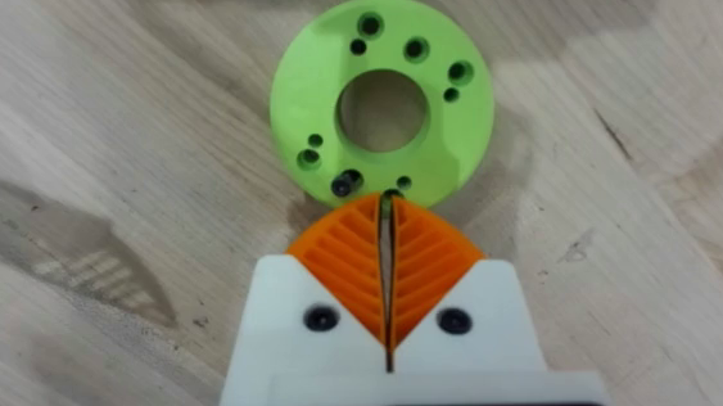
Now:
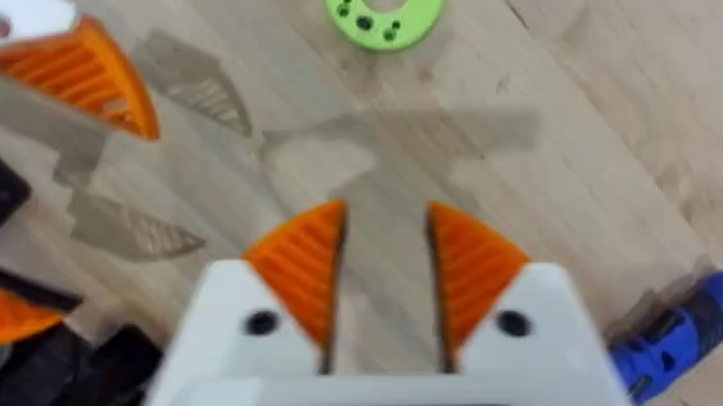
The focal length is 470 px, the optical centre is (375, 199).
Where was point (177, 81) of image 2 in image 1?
[47, 253]
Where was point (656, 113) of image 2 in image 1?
out of view
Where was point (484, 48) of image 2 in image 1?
[554, 193]
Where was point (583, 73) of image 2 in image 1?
[715, 227]
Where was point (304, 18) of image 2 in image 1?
[246, 155]
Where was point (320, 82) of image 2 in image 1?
[279, 251]
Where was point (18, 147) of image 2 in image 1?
out of view
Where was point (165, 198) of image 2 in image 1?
[59, 405]
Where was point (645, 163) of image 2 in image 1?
out of view
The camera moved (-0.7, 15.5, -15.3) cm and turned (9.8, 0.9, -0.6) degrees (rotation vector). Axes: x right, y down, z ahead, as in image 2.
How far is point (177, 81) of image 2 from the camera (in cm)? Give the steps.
Same point in image 1: (47, 253)
Lens distortion: small
With the camera's turn undone = (47, 253) rotated by (-9.8, -0.9, 0.6) degrees = (23, 334)
Parallax in y = 334 - 81 = 253 px
Pixels from centre = 334 - 199 = 135 px
Depth = (focal length * move down - pixels from centre * move ahead) / parallax = (470 * 15.5 - 135 * (-15.3)) / 253 = (7285 - (-2065.5)) / 253 = 9350.5 / 253 = 37.0 cm
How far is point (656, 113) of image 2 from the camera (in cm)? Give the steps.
Same point in image 1: out of view, so can't triangulate
Estimated depth: about 38.5 cm
